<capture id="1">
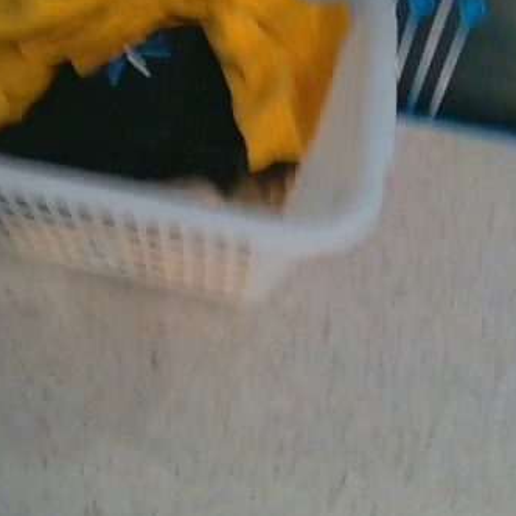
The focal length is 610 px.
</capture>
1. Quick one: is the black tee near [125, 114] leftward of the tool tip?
Yes.
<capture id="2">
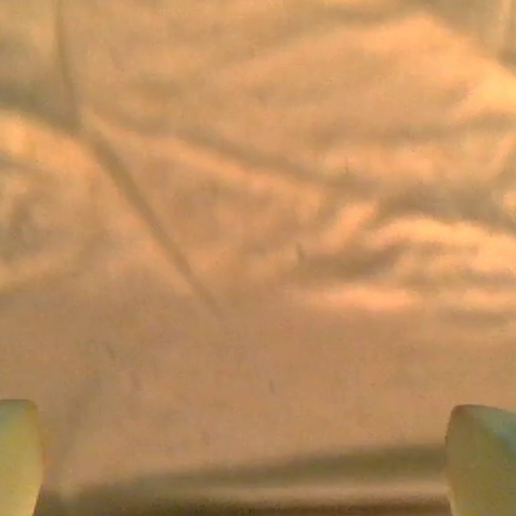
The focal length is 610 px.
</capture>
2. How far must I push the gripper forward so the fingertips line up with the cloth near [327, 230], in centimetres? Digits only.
14.7
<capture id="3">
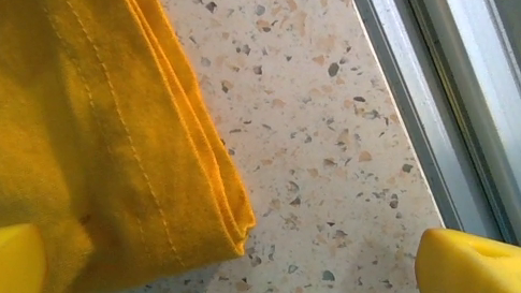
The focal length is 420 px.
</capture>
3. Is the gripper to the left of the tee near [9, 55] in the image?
No.
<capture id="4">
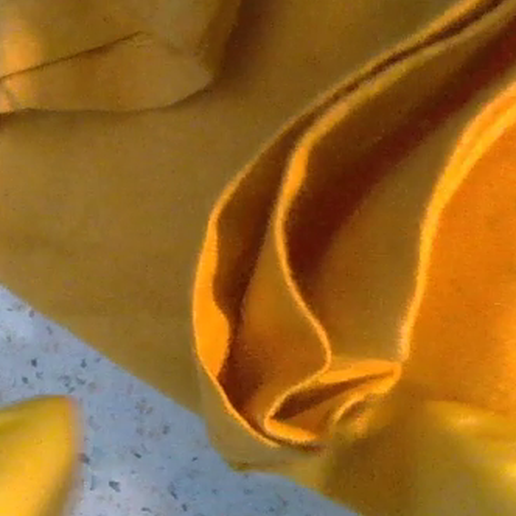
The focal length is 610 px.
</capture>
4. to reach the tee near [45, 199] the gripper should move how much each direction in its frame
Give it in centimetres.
left: 4.8, then up: 0.9, then forward: 6.4
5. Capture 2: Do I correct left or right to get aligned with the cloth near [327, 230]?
right
